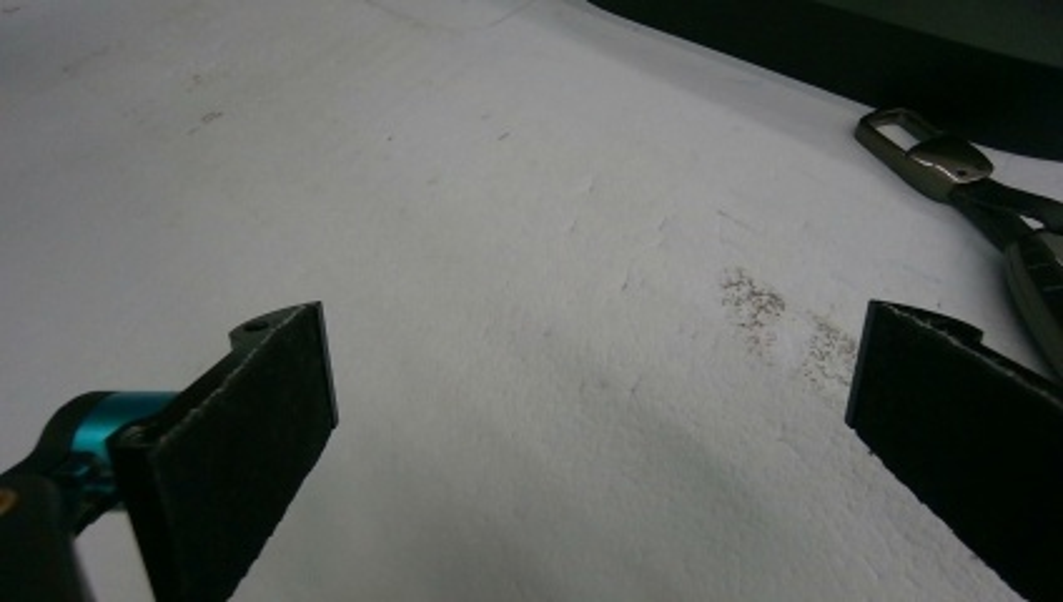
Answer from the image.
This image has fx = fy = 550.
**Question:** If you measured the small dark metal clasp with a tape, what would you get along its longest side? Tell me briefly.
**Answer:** It's about 3.9cm long.

